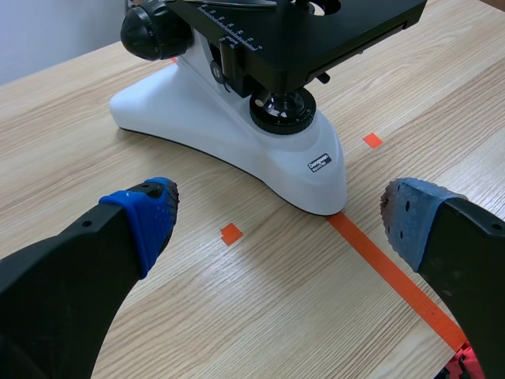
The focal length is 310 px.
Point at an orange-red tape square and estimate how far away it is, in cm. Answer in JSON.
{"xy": [230, 234], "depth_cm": 32.0}
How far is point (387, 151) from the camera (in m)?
0.380
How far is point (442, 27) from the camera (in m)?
0.523
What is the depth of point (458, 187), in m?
0.352
